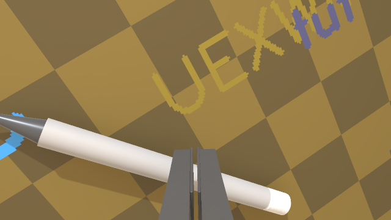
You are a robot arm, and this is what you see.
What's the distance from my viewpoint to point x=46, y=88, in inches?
3.4 in from the camera.

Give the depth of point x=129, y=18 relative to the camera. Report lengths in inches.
It's 3.4 in away.

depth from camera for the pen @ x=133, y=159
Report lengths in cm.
The depth is 9.0 cm.

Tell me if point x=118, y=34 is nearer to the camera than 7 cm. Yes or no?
no

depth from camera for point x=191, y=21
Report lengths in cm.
That's 9.3 cm.

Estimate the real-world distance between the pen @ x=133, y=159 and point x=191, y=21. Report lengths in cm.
Estimated: 4.4 cm.

